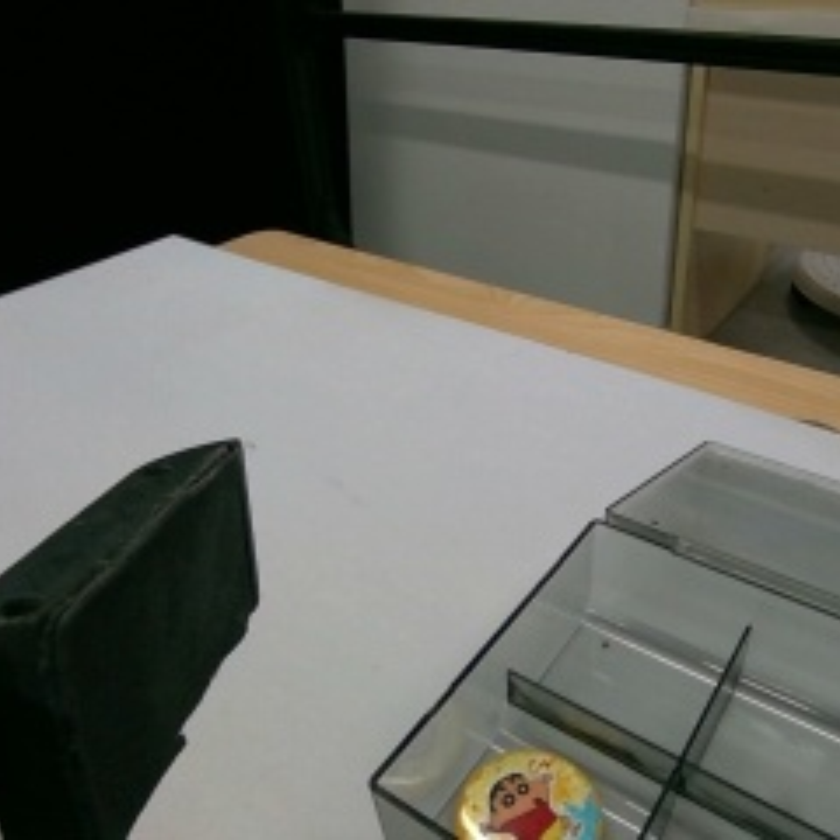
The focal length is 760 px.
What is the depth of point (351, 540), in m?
0.33
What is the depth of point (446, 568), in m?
0.32
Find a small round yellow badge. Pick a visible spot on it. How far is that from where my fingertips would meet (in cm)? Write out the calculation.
Where the fingertips would meet: pixel (583, 478), depth ≈ 11.2 cm
Small round yellow badge: pixel (526, 792), depth ≈ 22.3 cm
Ahead = object depth - fingertip depth = 22.3 - 11.2 = 11.1 cm
Right of the fingertips ≈ -0.8 cm
Down from the fingertips ≈ 10.1 cm
Distance = sqrt(ahead^2 + right^2 + down^2) = sqrt(11.1^2 + (-0.8)^2 + 10.1^2) = 15.0 cm
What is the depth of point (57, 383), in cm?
44.7
